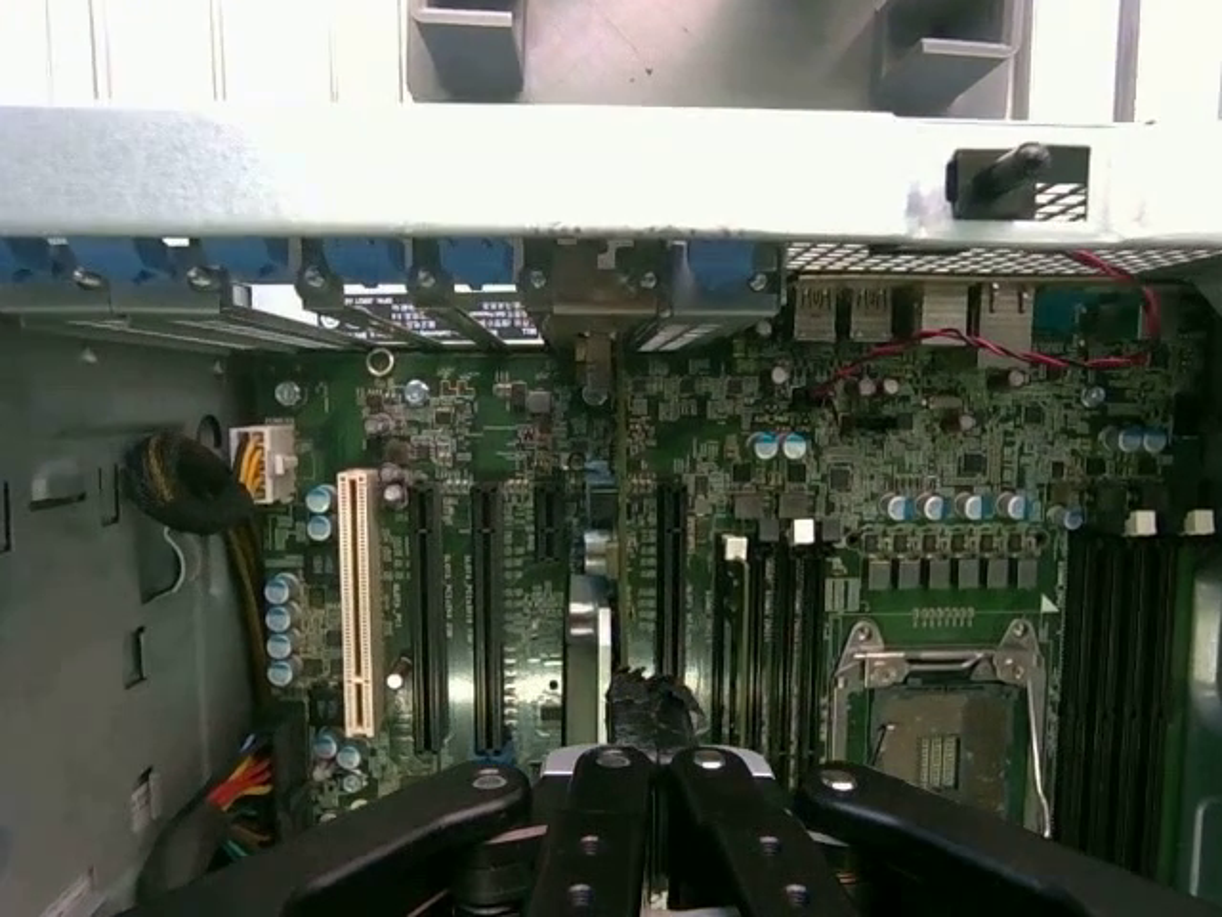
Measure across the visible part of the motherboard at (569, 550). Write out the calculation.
Real span ≈ 27.5 cm
Endpoints: (265, 545), (1068, 560)
Apparent span = √((1068 − 265)² + (560 − 545)²) = 803 px
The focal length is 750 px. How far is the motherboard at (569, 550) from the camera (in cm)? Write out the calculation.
Depth = focal length × real span ÷ apparent span = 750 × 27.5 ÷ 803 = 25.7 cm
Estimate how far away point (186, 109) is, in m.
0.10
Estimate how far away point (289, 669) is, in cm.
24.5
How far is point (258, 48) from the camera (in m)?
0.26
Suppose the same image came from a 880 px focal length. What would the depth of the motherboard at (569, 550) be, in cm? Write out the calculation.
Depth = focal length × real span ÷ apparent span = 880 × 27.5 ÷ 803 = 30.1 cm
